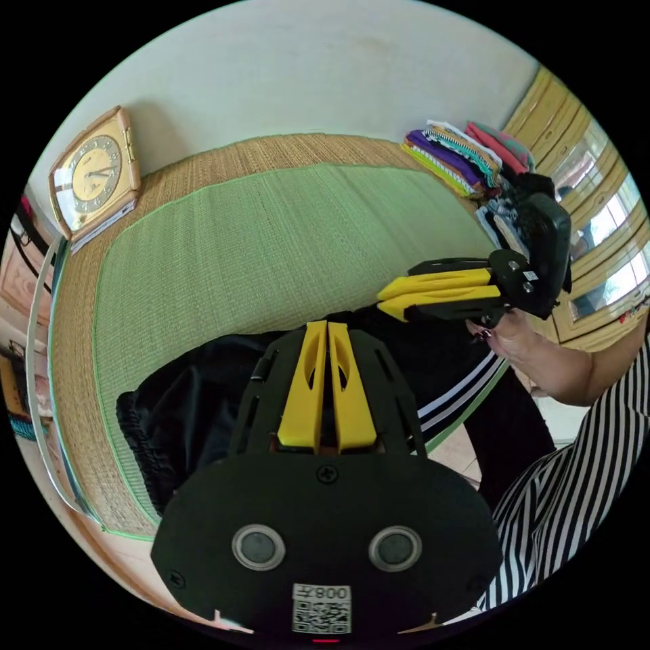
Could you estimate how far the spot at (x=240, y=212) is from the camera? (in cm) Round it. -> 33 centimetres
Tell me the distance between the camera and the spot at (x=391, y=251). (in cm) Round it. -> 36 centimetres
Estimate depth: the spot at (x=179, y=391). (in cm) Round it. -> 21 centimetres
Let me know the depth of the spot at (x=304, y=203). (in cm) Round it. -> 36 centimetres
Is the spot at (x=462, y=205) located more distant from the camera compared to the spot at (x=240, y=198)? Write 1 for yes and 0 for no. -> 1
Can you measure the spot at (x=391, y=251) to the spot at (x=342, y=255)? (in cm) Round it. -> 11 centimetres
How far does the camera sit from the spot at (x=342, y=255)? (in cm) Round it. -> 34 centimetres
